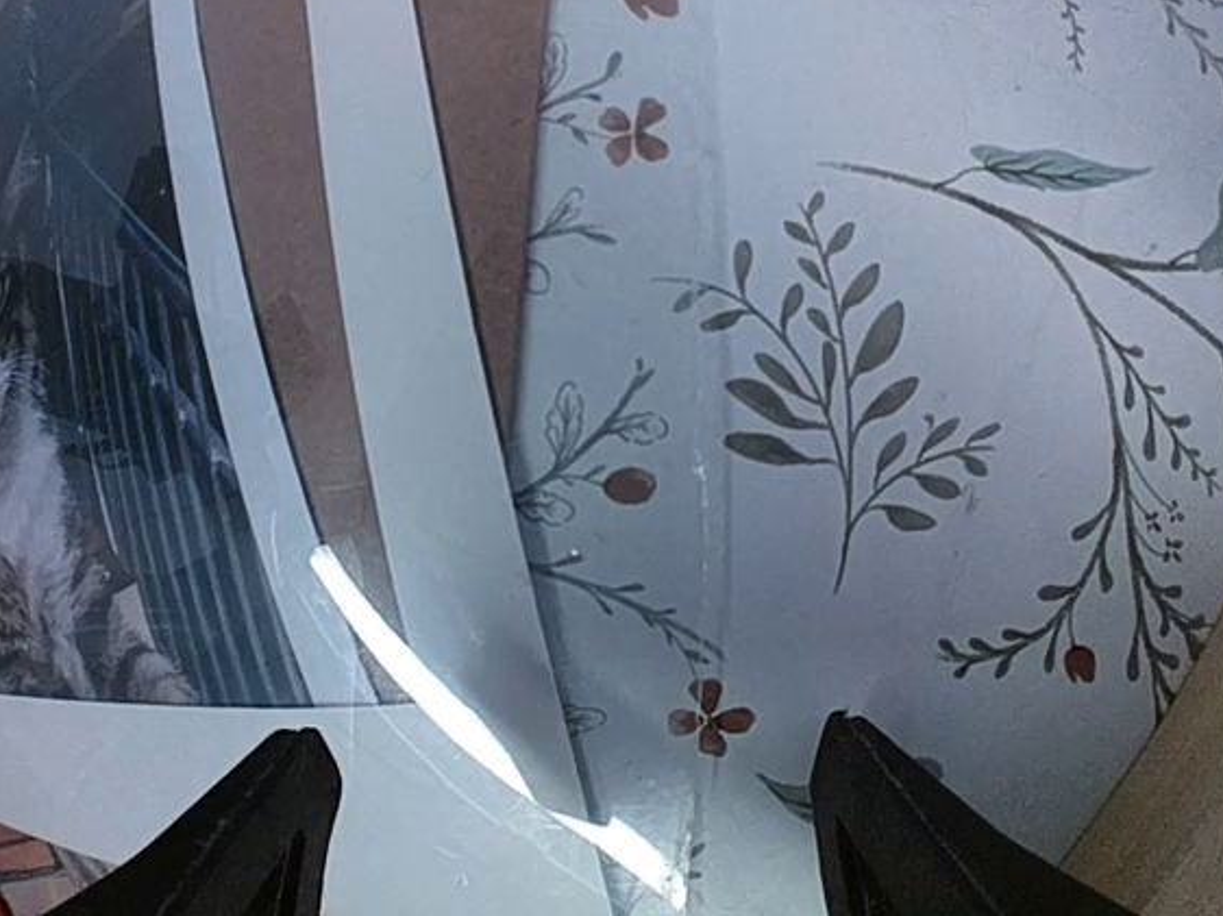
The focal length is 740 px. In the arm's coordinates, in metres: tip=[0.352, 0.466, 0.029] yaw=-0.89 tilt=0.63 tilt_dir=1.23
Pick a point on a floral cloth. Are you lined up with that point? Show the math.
Floral cloth: pixel (882, 307)
Spot straight below the gripper: (607, 727)
Gap right in the image ≈ 0.043 m
Gap up in the image ≈ 0.063 m
Image right, in the arm's axes = (cos(yaw), sin(yaw)) = (cos(-0.89), sin(-0.89)) = (0.629, -0.777)
Image up, in the arm's axes = (-sin(yaw), cos(yaw)) = (0.777, 0.629)
Move = gap right * image right + gap up * image up = 0.043 * (0.629, -0.777) + 0.063 * (0.777, 0.629) = (0.076, 0.006) m
New position = tip + move = (0.352, 0.466) + (0.076, 0.006) = (0.428, 0.472) m
Distance to move = sqrt(0.076^2 + 0.006^2) = 0.076 m
Lined up (within 0.02 m)? 0.076 >= 0.02, so no
